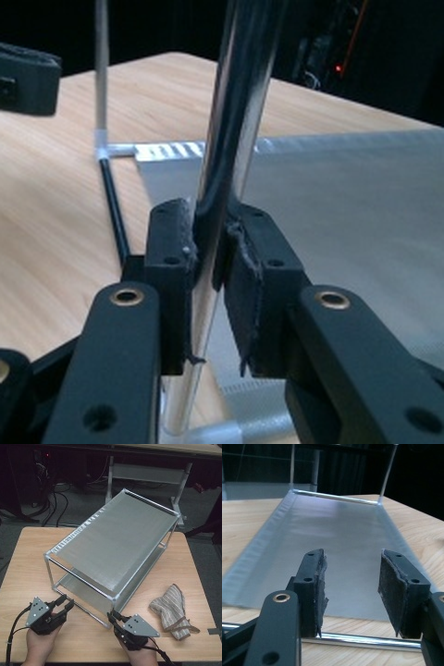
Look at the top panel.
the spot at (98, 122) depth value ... 0.346m.
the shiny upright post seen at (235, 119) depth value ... 0.078m.
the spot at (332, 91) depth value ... 1.967m.
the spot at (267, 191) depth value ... 0.336m.
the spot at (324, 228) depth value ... 0.305m.
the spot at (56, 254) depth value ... 0.243m.
